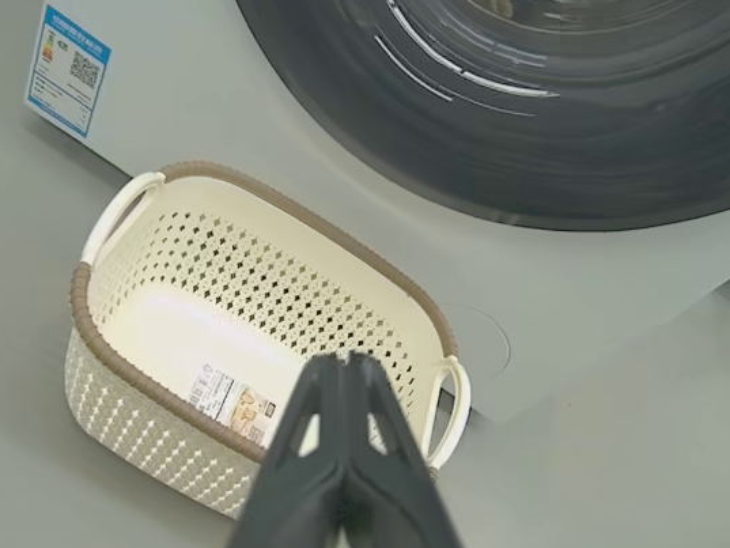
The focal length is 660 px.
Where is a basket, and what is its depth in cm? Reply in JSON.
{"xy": [224, 287], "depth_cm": 63.2}
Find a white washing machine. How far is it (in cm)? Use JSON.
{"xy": [568, 31], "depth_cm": 49.3}
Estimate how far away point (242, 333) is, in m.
0.643
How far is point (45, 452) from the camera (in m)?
0.494
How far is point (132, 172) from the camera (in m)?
0.661
